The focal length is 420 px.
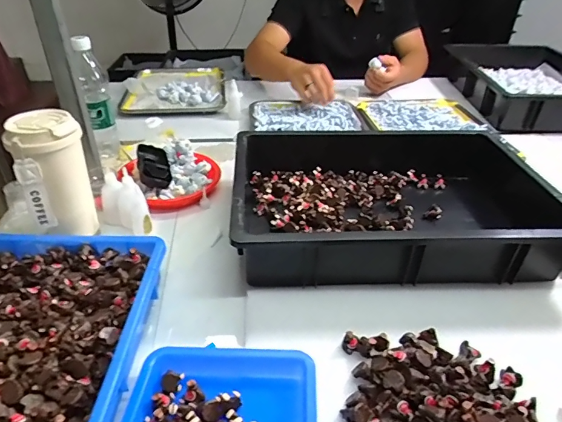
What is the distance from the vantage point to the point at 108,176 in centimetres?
61.5

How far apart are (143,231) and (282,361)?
307 mm

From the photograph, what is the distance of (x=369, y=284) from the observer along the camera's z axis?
509 millimetres

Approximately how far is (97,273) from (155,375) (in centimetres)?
15.8

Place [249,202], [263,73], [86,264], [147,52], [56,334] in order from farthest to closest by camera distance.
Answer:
[147,52]
[263,73]
[249,202]
[86,264]
[56,334]

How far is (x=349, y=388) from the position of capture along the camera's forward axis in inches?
16.34

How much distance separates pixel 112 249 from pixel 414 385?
0.38m

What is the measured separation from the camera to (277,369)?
41.8cm

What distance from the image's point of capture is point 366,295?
1.667ft

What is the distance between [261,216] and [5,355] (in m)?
0.38

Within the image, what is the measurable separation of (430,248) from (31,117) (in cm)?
52.7

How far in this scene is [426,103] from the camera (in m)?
1.04

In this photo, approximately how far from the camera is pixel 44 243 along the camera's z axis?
521 millimetres

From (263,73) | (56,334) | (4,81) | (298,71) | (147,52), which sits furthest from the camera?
(147,52)

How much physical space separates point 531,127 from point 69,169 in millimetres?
962

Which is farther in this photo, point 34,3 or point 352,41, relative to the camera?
point 352,41

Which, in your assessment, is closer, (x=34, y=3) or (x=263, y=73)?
(x=34, y=3)

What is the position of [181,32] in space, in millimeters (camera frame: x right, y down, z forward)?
(-480, -857, 1985)

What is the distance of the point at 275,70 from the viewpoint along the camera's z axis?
1.18m

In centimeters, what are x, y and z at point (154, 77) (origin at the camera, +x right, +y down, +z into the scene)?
(-35.6, -37.4, 116.1)

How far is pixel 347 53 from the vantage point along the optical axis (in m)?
1.33

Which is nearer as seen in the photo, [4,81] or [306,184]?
[306,184]

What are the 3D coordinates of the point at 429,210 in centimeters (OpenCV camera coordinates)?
(23.6, -0.1, 67.0)
